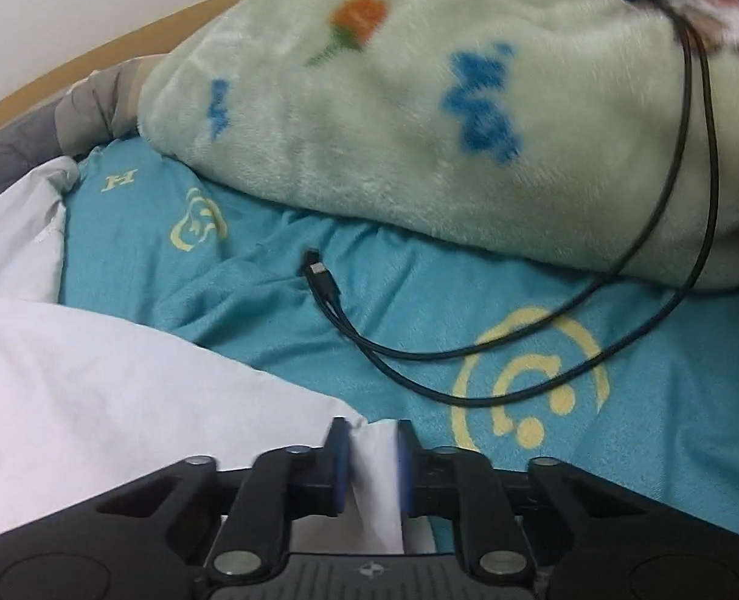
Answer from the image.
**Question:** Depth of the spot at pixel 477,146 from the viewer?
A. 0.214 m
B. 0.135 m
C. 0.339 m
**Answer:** A

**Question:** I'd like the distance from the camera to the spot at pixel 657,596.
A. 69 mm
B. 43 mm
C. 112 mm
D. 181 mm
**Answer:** B

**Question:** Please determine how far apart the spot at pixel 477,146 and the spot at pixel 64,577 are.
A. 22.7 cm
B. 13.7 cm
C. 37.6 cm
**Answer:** A

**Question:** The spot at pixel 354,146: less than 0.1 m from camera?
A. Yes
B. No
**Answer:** B

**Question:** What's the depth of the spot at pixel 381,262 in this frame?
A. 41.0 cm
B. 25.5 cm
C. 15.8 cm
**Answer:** B

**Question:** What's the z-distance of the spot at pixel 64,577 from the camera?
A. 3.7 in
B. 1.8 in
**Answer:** B

